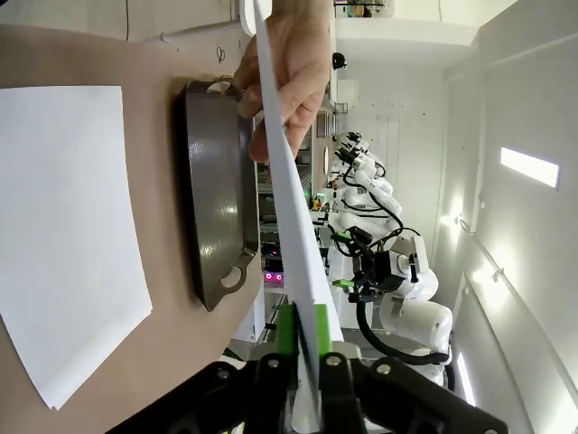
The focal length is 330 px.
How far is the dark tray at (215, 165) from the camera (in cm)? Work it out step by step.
Real size: about 40.4 cm
Opposite edges: (210, 82), (223, 297)
Size in the image = sqrt((223 - 210)^2 + (297 - 82)^2) = 215 px
Depth = focal length * real size / size in the image = 330 * 40.4 / 215 = 62.0 cm
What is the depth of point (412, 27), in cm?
345.9
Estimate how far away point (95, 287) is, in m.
0.314
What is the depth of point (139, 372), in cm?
38.7
